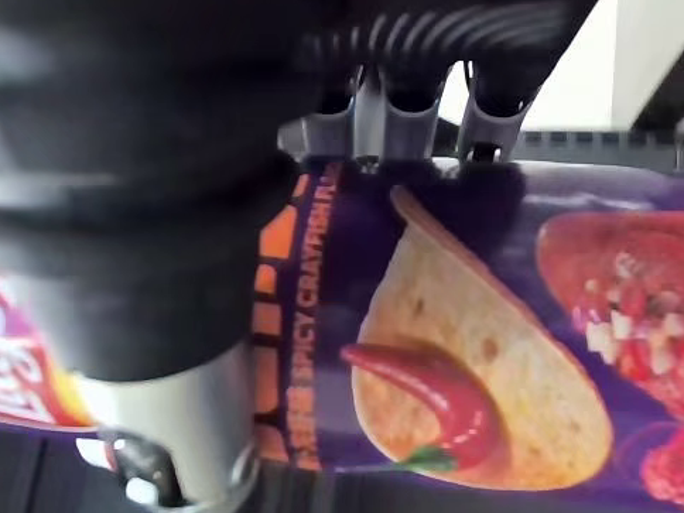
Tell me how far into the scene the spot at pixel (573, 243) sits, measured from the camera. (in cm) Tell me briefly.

Roughly 7.9 cm from the viewpoint.

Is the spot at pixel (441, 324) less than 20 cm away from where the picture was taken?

yes

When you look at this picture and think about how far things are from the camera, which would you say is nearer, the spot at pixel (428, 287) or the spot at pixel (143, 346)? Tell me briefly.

Going with the spot at pixel (143, 346).

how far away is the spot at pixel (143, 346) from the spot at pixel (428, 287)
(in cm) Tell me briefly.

About 4.9 cm, straight-line.

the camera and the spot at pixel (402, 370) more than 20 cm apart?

no

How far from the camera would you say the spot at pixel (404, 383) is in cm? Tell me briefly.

Close to 7.7 cm.

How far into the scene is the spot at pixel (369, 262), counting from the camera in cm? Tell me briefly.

8.0 cm or so.

